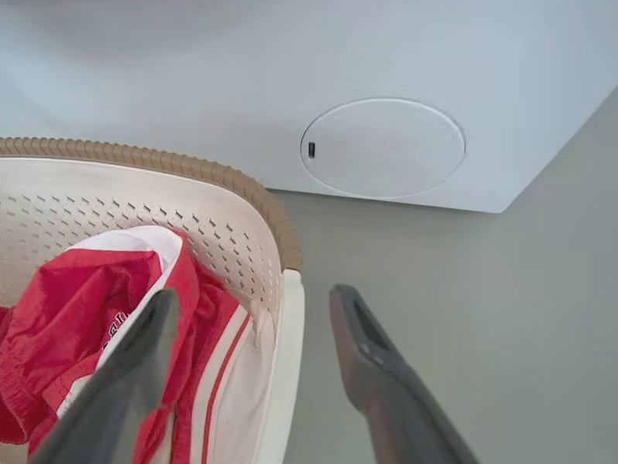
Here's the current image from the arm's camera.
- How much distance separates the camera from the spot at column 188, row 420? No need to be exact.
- 22cm
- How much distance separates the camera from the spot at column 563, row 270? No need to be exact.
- 31cm
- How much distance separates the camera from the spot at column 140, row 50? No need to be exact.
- 21cm
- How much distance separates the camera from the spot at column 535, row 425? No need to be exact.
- 27cm
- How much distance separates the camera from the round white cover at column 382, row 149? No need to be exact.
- 28cm
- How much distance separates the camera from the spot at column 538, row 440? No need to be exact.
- 27cm
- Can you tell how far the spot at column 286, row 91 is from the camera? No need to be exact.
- 24cm
